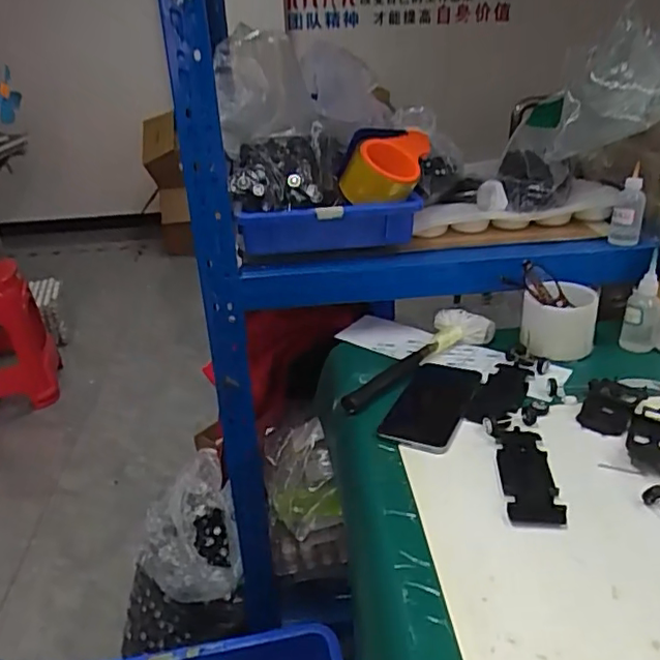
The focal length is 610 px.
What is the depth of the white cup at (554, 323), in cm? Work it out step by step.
Edges: (559, 281), (559, 361)
True size across the view ~ 10.3 cm
Size in pixels = 361 - 281 = 80 px
Depth = focal length * true size / size in pixels = 610 * 10.3 / 80 = 78.5 cm
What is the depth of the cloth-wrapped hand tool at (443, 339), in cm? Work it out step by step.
Edges: (340, 403), (493, 322)
True size across the view ~ 21.4 cm
Size in pixels = sqrt((493 - 340)**2 + (403 - 322)**2) = 173 px
Depth = focal length * true size / size in pixels = 610 * 21.4 / 173 = 75.5 cm
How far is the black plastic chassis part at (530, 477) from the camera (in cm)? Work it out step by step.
Edges: (517, 428), (538, 526)
True size across the view ~ 9.4 cm
Size in pixels = sqrt((538 - 517)**2 + (526 - 428)**2) = 100 px
Depth = focal length * true size / size in pixels = 610 * 9.4 / 100 = 57.3 cm
